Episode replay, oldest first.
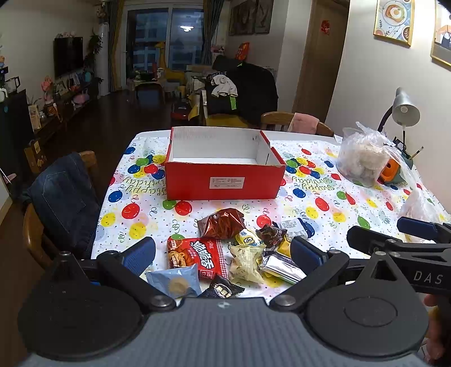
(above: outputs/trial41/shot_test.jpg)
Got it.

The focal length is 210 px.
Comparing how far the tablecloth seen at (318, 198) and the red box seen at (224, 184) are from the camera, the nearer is the red box.
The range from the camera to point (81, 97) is 2.884 m.
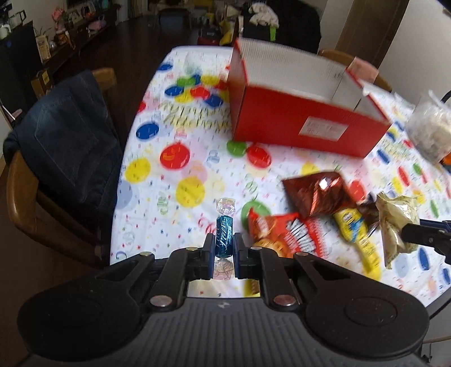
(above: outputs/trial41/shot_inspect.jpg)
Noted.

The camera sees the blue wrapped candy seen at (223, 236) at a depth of 0.138 m.
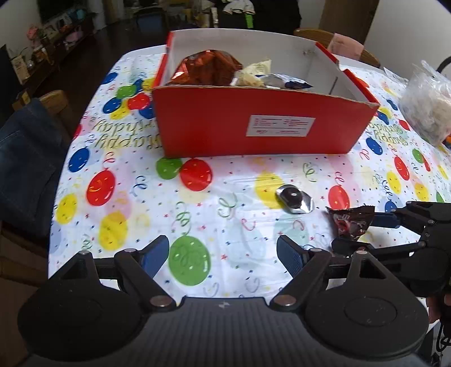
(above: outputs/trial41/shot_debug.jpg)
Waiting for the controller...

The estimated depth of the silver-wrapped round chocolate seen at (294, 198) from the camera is 0.243 m.
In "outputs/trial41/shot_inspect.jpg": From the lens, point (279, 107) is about 0.270 m away.
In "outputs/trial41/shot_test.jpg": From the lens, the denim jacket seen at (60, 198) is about 0.485 m away.
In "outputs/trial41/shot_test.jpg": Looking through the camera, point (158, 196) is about 0.510 m away.
